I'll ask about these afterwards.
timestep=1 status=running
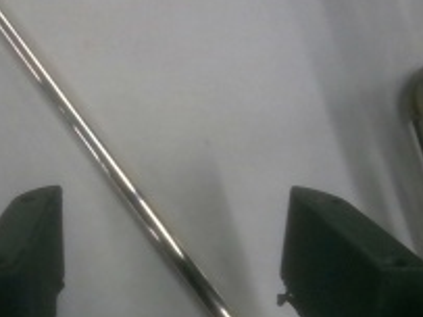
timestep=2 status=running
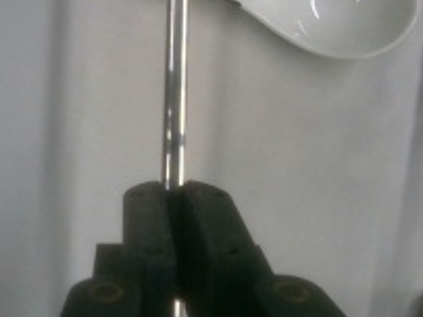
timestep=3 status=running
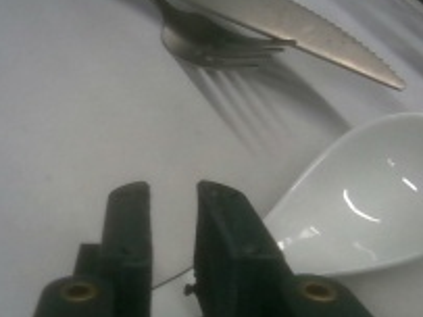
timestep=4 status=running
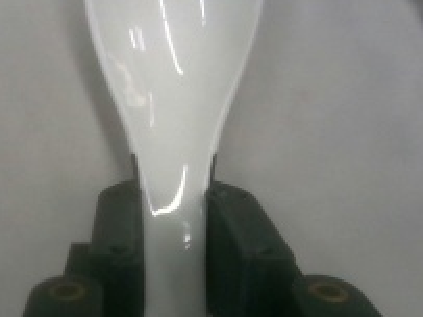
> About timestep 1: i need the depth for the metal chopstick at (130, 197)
Approximately 132 millimetres.
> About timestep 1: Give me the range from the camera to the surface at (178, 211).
Approximately 135 millimetres.
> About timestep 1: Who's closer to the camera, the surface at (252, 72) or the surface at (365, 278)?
The surface at (365, 278).
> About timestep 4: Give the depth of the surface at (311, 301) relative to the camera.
Approximately 68 millimetres.
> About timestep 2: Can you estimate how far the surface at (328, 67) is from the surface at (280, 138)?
Approximately 36 millimetres.
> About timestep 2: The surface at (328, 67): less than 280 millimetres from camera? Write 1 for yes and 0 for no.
1
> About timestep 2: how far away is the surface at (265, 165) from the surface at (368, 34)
Approximately 62 millimetres.
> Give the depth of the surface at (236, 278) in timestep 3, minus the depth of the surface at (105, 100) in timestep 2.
-98 millimetres.
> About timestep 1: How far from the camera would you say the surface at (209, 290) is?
Approximately 135 millimetres.
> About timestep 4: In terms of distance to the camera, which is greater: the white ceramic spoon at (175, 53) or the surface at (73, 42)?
The surface at (73, 42).
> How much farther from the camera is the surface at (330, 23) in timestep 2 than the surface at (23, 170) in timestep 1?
61 millimetres.
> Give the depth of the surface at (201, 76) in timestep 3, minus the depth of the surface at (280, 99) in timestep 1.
37 millimetres.
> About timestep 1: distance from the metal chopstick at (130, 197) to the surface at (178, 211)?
Approximately 15 millimetres.
